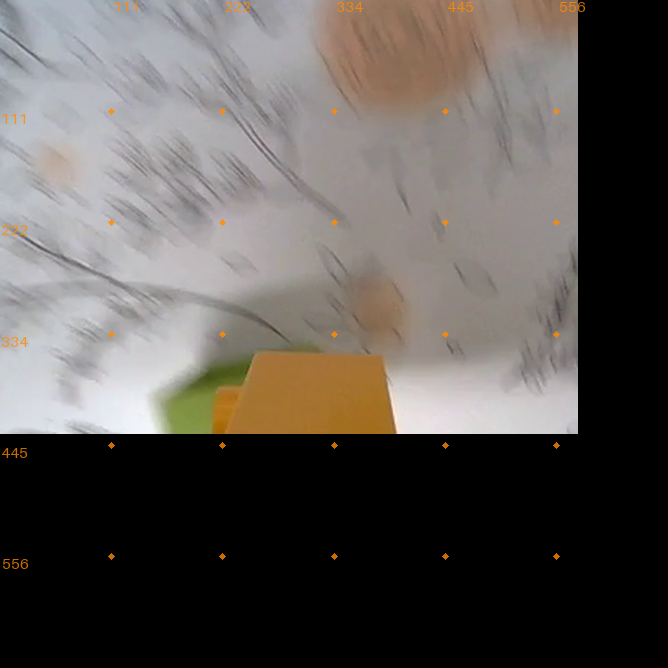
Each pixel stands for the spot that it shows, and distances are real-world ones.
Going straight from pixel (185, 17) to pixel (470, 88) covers 7 centimeters.
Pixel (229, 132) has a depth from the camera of 16 centimeters.
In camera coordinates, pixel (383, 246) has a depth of 15 centimeters.
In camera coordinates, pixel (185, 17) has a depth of 16 centimeters.
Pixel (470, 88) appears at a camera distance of 15 centimeters.
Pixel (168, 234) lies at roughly 16 centimeters from the camera.
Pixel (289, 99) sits 16 centimeters from the camera.
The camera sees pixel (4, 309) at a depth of 17 centimeters.
